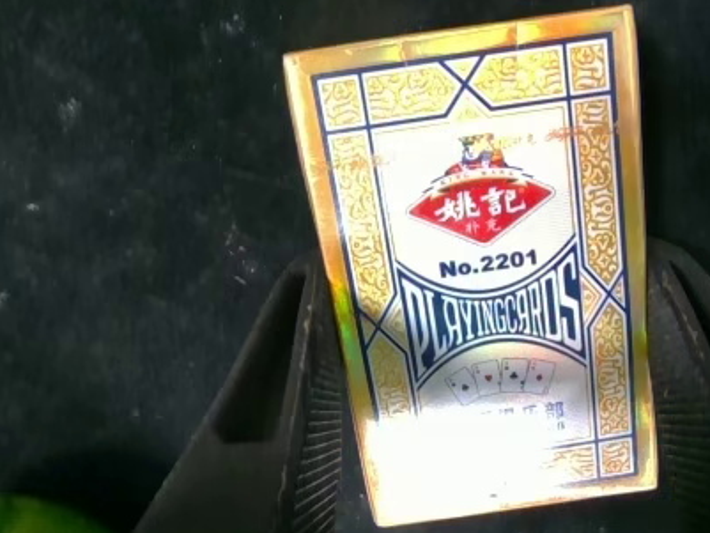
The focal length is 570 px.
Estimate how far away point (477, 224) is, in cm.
10.9
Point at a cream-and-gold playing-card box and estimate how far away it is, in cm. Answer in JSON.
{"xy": [468, 124], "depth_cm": 10.4}
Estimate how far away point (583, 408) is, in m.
0.121
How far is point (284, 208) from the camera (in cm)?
12.0
